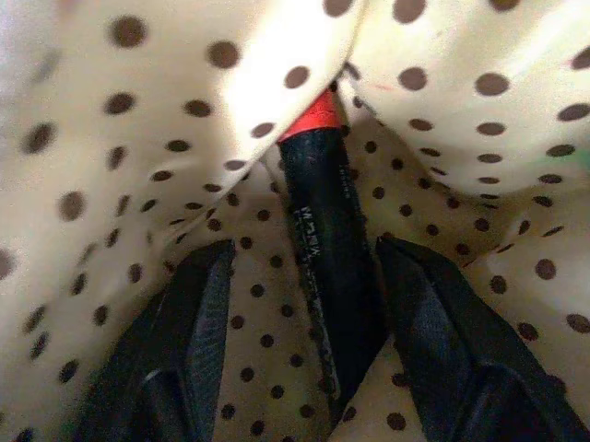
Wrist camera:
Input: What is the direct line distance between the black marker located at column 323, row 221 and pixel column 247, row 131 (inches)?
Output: Somewhere around 1.3 inches.
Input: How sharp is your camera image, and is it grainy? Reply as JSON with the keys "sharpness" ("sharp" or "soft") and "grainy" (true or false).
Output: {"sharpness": "soft", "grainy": true}
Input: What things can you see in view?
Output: A marker, cloth, your gripper fingers
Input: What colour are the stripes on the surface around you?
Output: No stripes; it has dark brown dots
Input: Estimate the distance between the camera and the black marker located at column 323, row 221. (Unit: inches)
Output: Looks like 3.8 inches.
